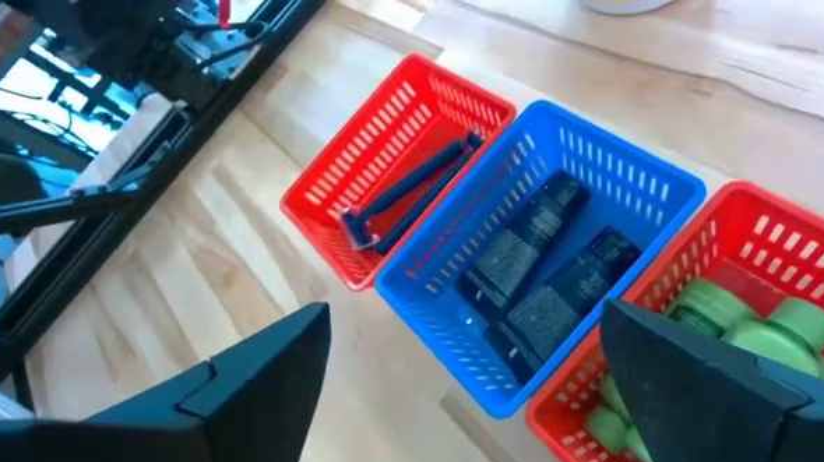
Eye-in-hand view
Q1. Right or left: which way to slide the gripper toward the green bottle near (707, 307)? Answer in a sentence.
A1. To bring the tool in line with the green bottle near (707, 307), nudge it right.

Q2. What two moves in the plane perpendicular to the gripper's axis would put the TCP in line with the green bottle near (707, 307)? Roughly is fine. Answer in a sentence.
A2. Aligning the claw with the green bottle near (707, 307) in the gripper's own frame takes 12 cm right and 5 cm down.

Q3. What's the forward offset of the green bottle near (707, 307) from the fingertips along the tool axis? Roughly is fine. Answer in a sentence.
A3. The green bottle near (707, 307) lies ahead of the gripper tips, along the gripper axis, by 10 cm.

